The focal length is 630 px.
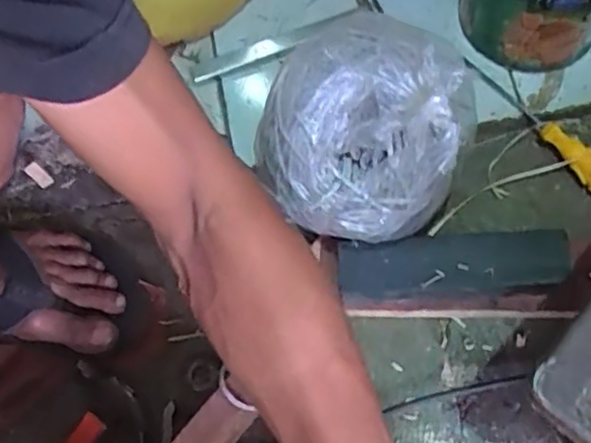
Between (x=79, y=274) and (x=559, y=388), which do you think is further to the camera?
(x=79, y=274)

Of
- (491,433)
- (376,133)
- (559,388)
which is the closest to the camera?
(559,388)

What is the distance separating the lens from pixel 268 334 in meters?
0.334

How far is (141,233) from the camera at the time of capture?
62.2cm

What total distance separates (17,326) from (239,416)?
0.217 meters

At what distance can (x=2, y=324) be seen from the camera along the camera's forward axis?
0.545 meters

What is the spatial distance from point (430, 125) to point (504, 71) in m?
0.260

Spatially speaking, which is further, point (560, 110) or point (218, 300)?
point (560, 110)

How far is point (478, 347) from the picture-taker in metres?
0.540

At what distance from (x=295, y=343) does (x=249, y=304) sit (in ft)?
0.105

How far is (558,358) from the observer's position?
29.1cm

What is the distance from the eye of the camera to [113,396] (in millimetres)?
535

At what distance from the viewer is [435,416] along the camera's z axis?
20.28 inches

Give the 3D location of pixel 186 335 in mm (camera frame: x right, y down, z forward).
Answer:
(-96, 103, 564)

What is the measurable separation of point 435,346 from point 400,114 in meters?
0.219

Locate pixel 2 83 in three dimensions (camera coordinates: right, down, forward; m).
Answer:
(-0.104, -0.049, 0.237)

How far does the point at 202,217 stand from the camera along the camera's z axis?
336 mm

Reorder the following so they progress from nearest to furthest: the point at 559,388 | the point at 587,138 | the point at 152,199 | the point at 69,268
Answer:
1. the point at 559,388
2. the point at 152,199
3. the point at 69,268
4. the point at 587,138

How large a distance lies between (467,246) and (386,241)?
0.235 ft

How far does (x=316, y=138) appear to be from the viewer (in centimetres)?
47.4

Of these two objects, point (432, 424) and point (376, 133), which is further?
point (432, 424)

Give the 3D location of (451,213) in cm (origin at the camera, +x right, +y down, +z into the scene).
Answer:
(14.9, -0.7, 59.0)

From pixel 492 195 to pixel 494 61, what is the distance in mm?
143
